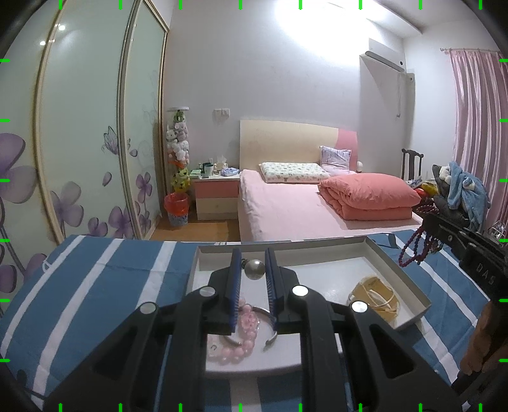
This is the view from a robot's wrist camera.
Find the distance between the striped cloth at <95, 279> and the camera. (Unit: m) Somewhere near 0.24 m.
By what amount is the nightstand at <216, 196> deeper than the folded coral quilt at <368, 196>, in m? That's about 0.84 m.
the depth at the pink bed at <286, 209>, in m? The pink bed at <286, 209> sits about 1.28 m away.
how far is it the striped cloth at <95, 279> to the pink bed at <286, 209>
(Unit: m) About 1.15 m, straight-line.
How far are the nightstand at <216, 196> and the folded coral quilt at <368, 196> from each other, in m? Roughly 1.38 m in a straight line.
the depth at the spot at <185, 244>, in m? It's roughly 0.37 m from the lens.
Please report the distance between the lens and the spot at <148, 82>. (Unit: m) About 1.37 m from the camera.
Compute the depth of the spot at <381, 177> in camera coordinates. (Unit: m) Somewhere near 1.25 m.
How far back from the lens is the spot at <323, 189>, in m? Estimated at 1.52 m.
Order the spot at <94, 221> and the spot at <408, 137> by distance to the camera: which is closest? Going with the spot at <94, 221>.
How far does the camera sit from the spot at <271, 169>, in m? Around 1.86 m.
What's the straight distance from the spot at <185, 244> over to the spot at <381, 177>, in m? It's about 1.45 m.
